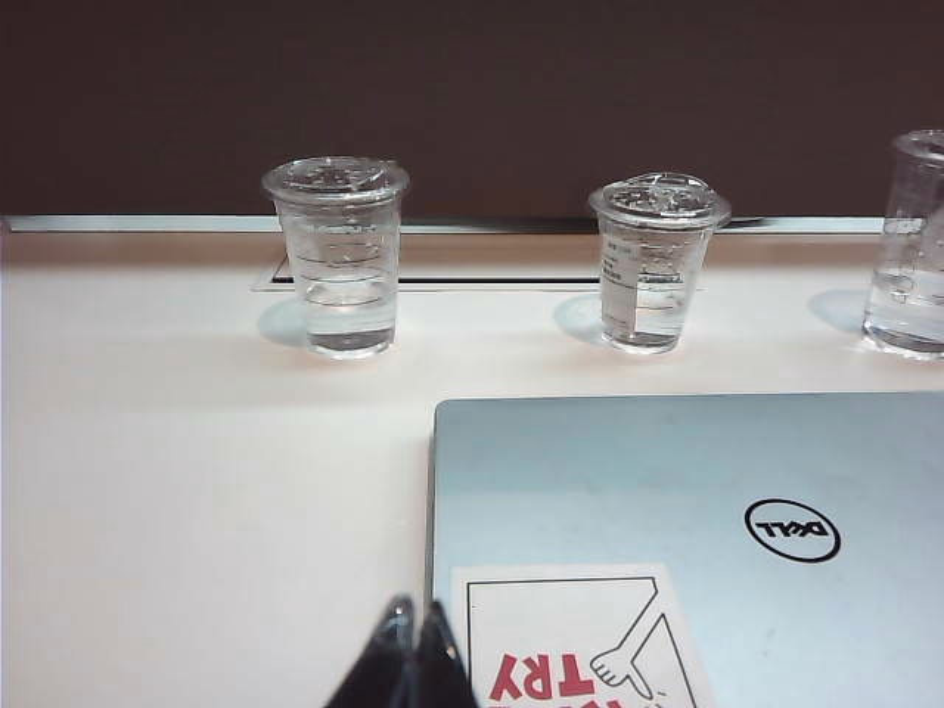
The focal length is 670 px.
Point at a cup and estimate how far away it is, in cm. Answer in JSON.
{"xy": [335, 202], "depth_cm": 42.1}
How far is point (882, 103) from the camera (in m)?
0.670
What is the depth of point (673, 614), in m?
0.265
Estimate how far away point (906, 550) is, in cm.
29.6
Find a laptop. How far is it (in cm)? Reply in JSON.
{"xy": [788, 509], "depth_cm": 31.9}
